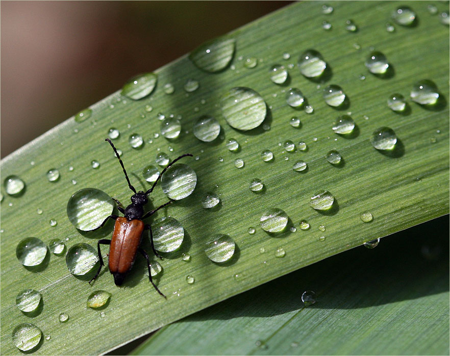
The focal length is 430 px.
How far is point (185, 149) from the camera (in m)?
0.04
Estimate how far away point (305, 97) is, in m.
0.04
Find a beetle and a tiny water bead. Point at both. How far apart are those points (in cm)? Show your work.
Beetle: at (130, 230), depth ≈ 4.4 cm
Tiny water bead: at (89, 208), depth ≈ 4.5 cm
Offset in the image plane ≈ 0.5 cm
Depth offset = 4.5 − 4.4 = 0.1 cm
Straight-line distance = √(offset in the image plane² + depth offset²) = √(0.5² + 0.1²) = 0.5 cm
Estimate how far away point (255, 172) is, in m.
0.04
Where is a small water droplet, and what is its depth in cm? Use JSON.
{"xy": [220, 248], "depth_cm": 4.1}
